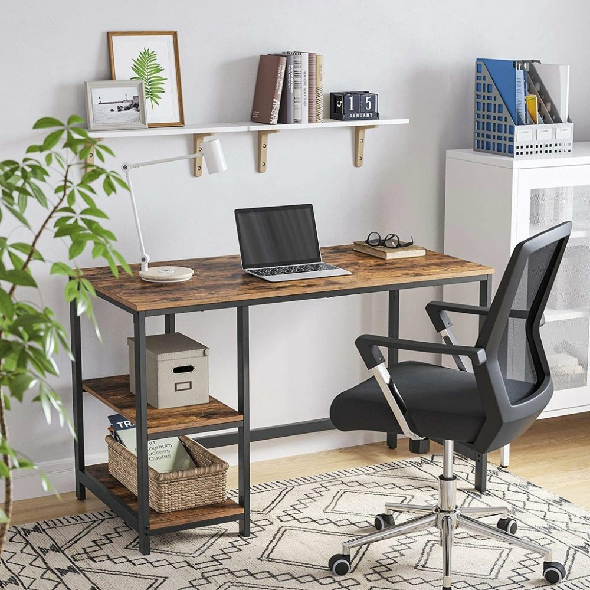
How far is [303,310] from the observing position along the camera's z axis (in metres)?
3.59

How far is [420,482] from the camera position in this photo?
11.1ft

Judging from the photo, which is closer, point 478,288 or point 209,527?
point 209,527

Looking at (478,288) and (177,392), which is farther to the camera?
(478,288)

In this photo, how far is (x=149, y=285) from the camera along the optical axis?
291 cm

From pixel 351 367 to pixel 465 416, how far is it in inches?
50.9

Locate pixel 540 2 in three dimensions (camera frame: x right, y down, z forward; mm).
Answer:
(976, -1166, 3814)

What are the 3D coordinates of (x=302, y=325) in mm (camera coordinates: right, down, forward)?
(30, 117, 3609)

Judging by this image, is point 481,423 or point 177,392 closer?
point 481,423

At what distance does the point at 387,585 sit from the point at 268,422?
1075 millimetres

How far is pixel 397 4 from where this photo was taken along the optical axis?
3.54 meters

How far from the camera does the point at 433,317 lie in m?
2.89

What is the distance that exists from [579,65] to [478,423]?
211 cm

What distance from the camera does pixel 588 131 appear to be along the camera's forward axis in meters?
4.04

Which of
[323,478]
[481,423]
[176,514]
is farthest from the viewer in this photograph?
[323,478]

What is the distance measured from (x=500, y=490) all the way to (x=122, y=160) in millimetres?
1711

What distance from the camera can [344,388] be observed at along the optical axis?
3.75m

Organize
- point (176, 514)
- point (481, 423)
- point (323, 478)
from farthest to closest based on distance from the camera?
1. point (323, 478)
2. point (176, 514)
3. point (481, 423)

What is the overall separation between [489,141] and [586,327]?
793 millimetres

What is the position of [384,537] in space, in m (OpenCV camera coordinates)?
(0.25, 0.68, 2.70)

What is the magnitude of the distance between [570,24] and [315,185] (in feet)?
4.32

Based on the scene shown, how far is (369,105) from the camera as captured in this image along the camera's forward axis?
3.44 meters

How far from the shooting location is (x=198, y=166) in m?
3.30
